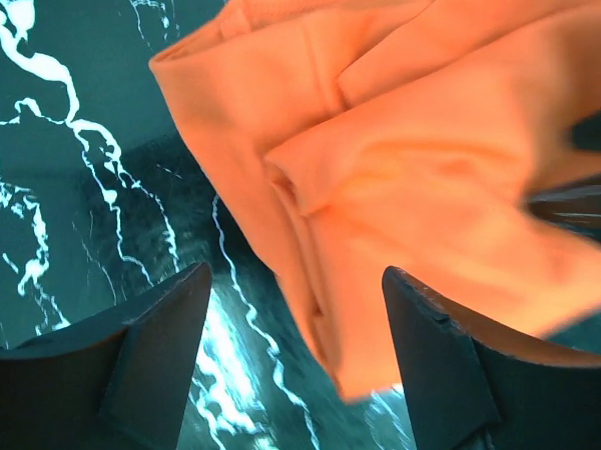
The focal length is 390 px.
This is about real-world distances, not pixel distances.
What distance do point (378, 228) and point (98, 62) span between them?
0.536ft

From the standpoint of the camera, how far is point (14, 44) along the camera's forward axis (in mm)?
192

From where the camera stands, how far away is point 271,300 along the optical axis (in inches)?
8.59

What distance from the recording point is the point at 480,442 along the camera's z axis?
71 mm

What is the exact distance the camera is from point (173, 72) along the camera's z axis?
188 mm

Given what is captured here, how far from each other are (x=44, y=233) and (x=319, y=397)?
17.6cm

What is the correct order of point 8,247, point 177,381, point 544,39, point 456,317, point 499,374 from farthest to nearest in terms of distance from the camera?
point 8,247, point 544,39, point 177,381, point 456,317, point 499,374

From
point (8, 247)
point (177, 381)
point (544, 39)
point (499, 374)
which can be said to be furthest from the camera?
point (8, 247)

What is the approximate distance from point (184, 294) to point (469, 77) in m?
0.154

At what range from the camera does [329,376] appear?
0.227 m

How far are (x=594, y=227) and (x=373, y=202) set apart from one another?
9.9cm

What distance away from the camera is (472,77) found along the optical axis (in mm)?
176

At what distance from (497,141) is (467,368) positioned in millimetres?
136

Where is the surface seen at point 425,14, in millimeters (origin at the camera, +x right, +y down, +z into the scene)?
(63, -107, 196)

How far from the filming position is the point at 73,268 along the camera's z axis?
0.680 feet

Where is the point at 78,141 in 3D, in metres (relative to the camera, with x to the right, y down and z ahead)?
(-0.114, -0.043, 0.200)

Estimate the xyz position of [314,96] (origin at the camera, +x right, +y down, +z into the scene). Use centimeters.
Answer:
(0.7, -6.5, 19.7)

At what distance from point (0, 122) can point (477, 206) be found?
0.793 feet

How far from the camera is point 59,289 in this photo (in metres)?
0.208

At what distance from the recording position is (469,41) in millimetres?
196

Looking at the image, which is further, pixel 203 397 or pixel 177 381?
pixel 203 397

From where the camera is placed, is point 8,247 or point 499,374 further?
point 8,247

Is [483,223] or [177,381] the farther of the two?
[483,223]
